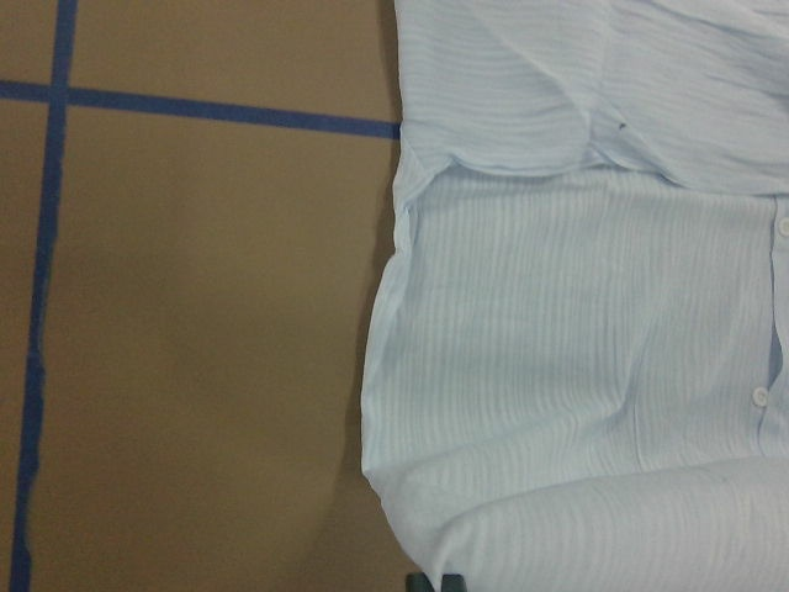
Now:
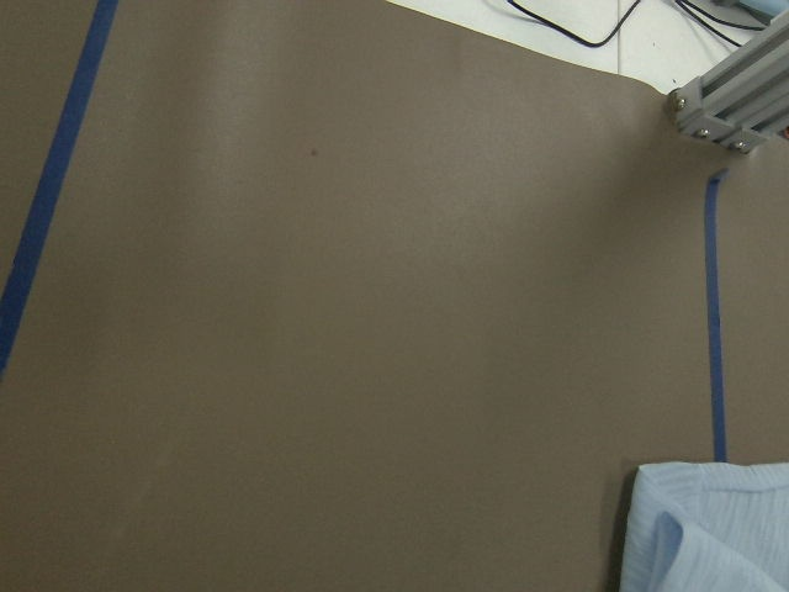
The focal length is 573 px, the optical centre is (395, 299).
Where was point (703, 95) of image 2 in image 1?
out of view
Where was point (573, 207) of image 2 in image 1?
out of view
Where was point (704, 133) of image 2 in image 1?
out of view
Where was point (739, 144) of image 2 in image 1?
out of view
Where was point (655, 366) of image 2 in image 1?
out of view
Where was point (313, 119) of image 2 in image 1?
out of view
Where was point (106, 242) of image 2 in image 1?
out of view
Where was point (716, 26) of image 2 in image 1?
out of view
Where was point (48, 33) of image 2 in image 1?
out of view
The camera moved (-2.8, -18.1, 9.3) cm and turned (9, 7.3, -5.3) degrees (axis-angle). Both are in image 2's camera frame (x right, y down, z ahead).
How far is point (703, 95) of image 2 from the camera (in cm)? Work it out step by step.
In image 1: out of view, so can't triangulate
Depth by eye ≈ 39.6 cm
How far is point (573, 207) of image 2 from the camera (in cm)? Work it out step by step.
In image 1: out of view, so can't triangulate
Depth by eye ≈ 36.7 cm
